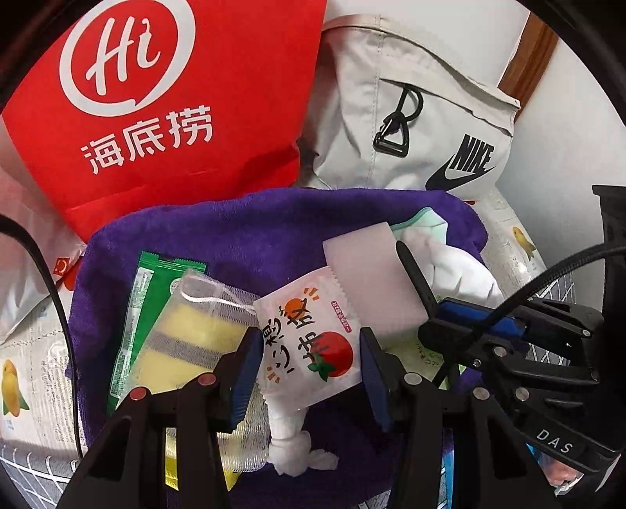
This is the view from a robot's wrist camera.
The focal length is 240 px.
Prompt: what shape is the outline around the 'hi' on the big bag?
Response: it's a round, circle-like ring.

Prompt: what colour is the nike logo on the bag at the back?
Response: black

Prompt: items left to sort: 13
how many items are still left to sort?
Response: there are 13 items left to sort.

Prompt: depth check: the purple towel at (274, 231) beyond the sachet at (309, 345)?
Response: Yes

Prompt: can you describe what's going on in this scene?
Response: a black gripper is reaching over a pile of small items on a purple cloth, with its jaws around a small packet that has a tomato picture on it. a red bag with a 'hi' logo and a pale nike bag sit behind the pile.

